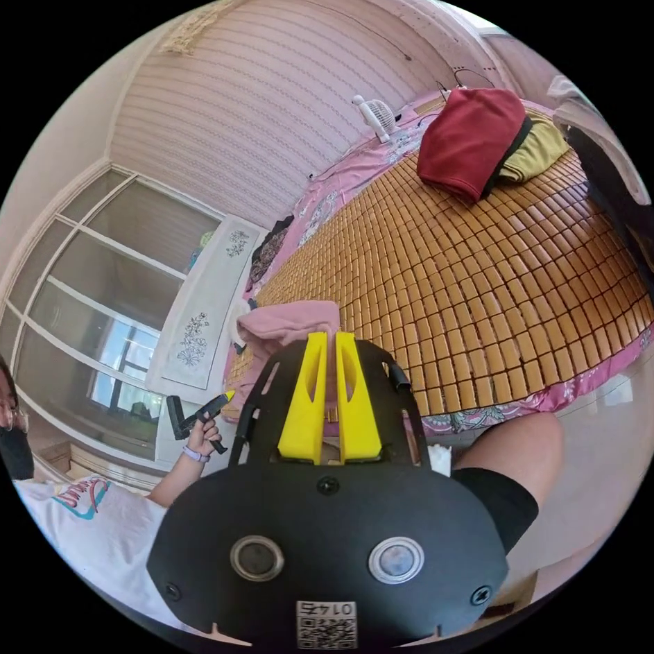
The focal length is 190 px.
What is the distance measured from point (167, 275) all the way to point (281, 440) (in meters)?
1.917

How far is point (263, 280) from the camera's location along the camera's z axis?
4.356 ft

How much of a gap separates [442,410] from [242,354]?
1045 millimetres

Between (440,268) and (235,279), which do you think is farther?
(235,279)

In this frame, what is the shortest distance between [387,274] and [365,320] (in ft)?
0.367

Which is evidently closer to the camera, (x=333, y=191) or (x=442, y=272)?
(x=442, y=272)

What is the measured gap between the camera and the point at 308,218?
1078 mm

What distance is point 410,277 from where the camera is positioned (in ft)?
1.160

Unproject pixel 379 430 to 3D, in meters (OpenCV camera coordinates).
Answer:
(0.019, 0.037, 0.063)

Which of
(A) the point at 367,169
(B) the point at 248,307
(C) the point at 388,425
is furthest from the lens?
(B) the point at 248,307

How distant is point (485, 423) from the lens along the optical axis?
195mm

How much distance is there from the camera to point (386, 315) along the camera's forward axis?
368 millimetres

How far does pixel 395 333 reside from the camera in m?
0.337

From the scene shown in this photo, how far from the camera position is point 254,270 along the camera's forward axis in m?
1.513

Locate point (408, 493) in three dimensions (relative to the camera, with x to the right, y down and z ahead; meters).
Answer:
(0.023, 0.046, 0.039)

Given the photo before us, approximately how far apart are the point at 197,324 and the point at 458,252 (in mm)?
1572

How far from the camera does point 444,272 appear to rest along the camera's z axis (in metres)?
0.298

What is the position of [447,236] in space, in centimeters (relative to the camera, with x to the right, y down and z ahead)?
(23.4, -17.7, 31.1)

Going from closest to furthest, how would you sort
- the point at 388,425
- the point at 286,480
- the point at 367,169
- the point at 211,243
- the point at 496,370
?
the point at 286,480 < the point at 388,425 < the point at 496,370 < the point at 367,169 < the point at 211,243

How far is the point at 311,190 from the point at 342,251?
1.189 m

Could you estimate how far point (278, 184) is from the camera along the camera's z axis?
1.621 m

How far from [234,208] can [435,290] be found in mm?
2320

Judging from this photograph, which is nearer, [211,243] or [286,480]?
[286,480]
